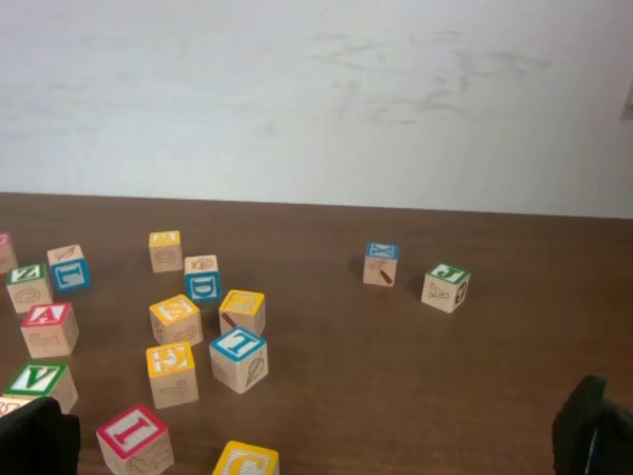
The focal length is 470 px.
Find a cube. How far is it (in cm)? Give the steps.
Pixel: (132, 436)
Endpoints: (108, 466), (165, 428)
Span in the image = √((165 - 108)² + (466 - 428)²) = 69 px
Real span ≈ 3.9 cm
Depth = focal length · real span / span in the image = 470 · 3.9 / 69 = 26.6 cm
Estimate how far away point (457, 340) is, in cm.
38.3
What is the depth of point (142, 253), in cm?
50.9
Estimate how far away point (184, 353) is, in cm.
32.0
